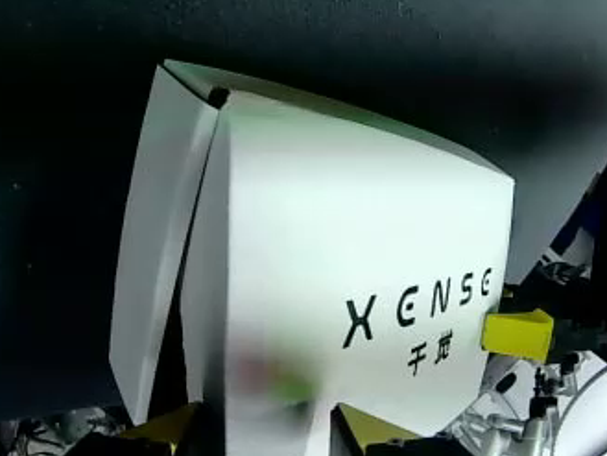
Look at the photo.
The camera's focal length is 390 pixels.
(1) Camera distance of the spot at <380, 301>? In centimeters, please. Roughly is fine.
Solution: 12 centimeters
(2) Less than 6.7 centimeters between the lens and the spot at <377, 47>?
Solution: no
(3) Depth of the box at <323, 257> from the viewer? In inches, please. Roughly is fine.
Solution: 4 inches
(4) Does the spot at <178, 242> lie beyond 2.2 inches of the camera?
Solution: yes
